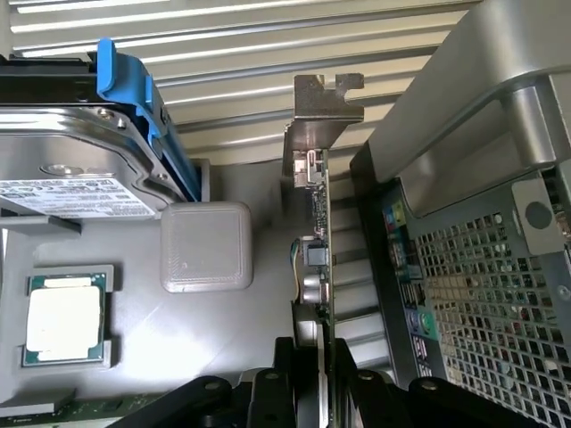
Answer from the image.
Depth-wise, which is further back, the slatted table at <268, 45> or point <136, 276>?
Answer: the slatted table at <268, 45>
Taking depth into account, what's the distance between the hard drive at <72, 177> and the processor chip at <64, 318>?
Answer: about 11.4 cm
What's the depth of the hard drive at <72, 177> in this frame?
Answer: about 14.9 cm
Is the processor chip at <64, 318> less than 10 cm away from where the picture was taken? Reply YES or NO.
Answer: NO
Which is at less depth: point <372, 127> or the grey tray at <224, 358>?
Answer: the grey tray at <224, 358>
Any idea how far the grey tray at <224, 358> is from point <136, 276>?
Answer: about 8.2 cm
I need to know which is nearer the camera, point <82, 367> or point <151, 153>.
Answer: point <151, 153>
